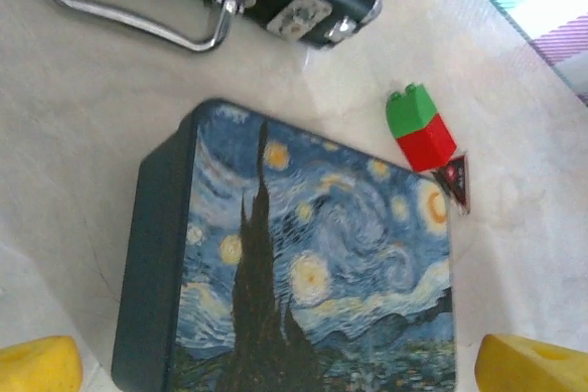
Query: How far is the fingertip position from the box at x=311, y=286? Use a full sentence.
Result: The separation between the fingertips and the box measures 8.0 centimetres.
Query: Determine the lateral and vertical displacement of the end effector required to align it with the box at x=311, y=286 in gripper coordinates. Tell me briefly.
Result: Shift 1.6 centimetres right and 3.4 centimetres down.
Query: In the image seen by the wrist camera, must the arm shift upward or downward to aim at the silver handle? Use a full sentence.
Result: For the jaws to point directly at the silver handle, the camera frame direction is up.
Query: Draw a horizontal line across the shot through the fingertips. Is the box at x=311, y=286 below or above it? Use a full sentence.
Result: The box at x=311, y=286 appears above the fingertips in the shot.
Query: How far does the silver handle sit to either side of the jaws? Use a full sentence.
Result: The side-to-side move that centers the gripper on the silver handle is 7.9 centimetres left.
